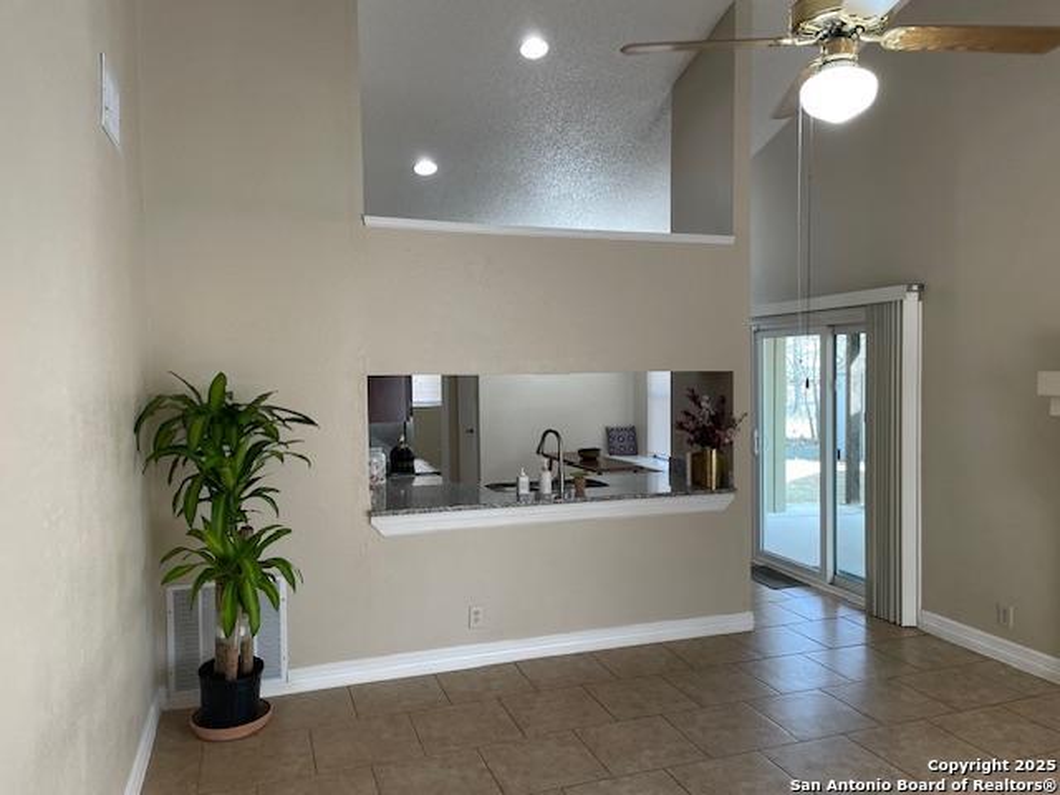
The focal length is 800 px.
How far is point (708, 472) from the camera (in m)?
4.652
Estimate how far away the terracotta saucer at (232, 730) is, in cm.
337.8
